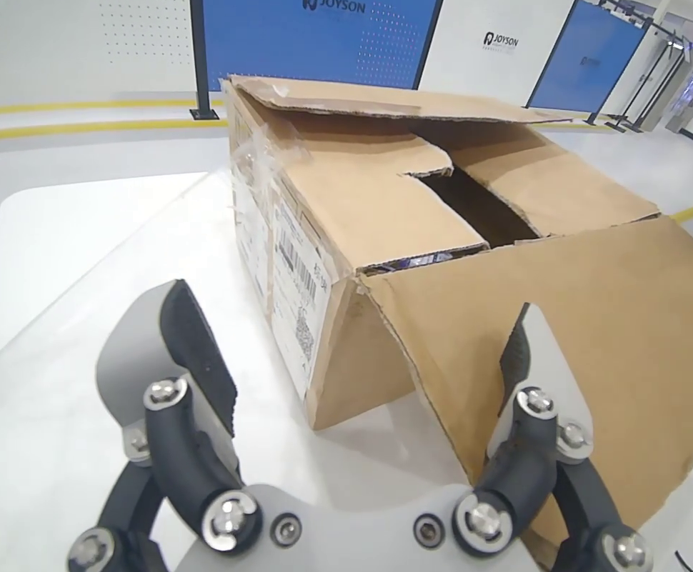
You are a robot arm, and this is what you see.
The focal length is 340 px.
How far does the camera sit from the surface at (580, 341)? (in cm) 16.0 cm
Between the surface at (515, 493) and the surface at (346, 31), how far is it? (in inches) 96.9 in
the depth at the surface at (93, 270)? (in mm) 317 mm
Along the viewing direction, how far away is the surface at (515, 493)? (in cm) 6.3 cm
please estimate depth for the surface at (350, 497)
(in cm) 22.6 cm
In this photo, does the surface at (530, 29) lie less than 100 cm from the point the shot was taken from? no
